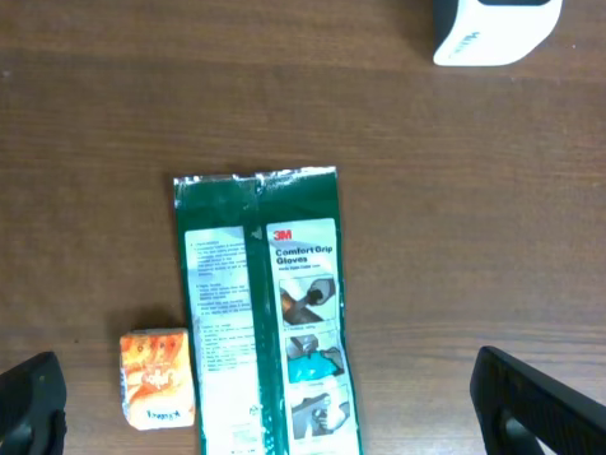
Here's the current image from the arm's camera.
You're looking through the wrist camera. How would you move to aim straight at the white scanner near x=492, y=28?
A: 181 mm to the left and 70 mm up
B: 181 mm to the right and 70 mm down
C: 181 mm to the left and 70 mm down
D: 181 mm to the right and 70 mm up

D: 181 mm to the right and 70 mm up

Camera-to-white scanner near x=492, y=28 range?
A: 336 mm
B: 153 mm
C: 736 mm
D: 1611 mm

A: 336 mm

